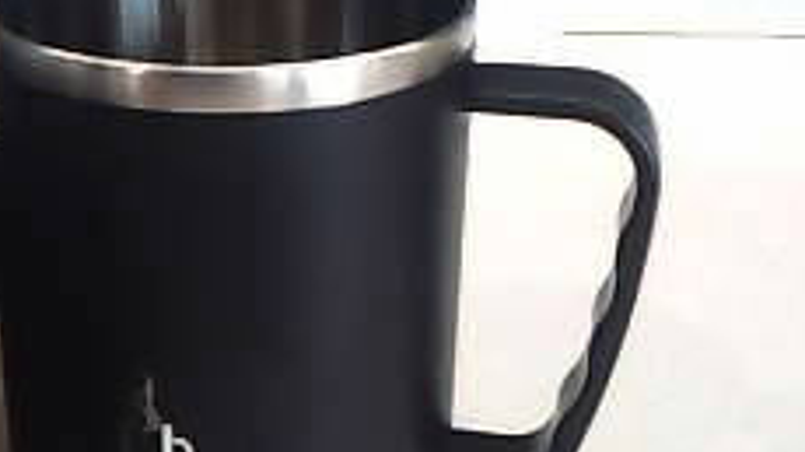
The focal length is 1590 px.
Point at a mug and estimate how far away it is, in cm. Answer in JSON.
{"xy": [218, 285], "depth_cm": 24.0}
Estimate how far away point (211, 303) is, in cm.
24.2
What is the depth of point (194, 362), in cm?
24.6
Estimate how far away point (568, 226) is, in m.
0.444
